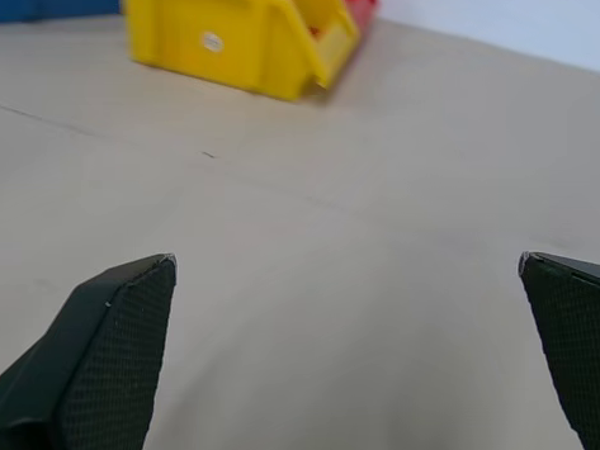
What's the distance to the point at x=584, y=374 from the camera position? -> About 8.0 centimetres
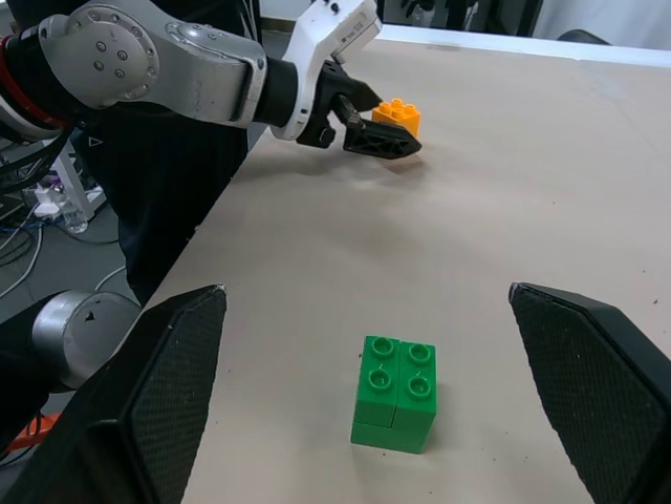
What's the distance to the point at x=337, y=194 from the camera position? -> About 32.1 centimetres
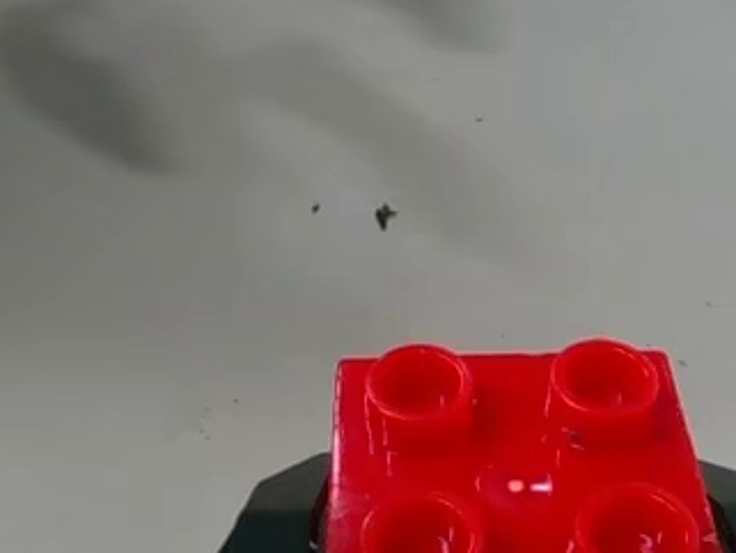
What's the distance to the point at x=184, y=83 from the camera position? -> About 21.4 centimetres
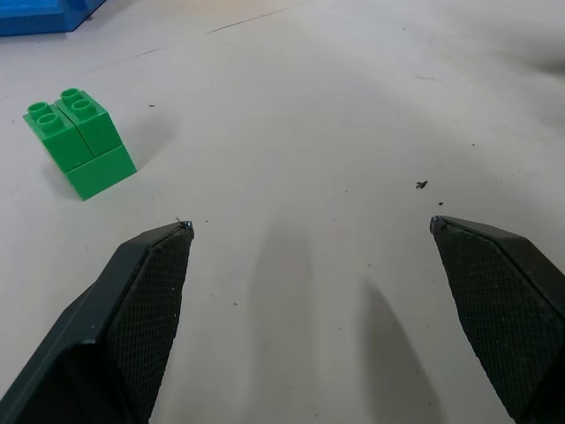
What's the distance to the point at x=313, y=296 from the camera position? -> About 12.9 centimetres
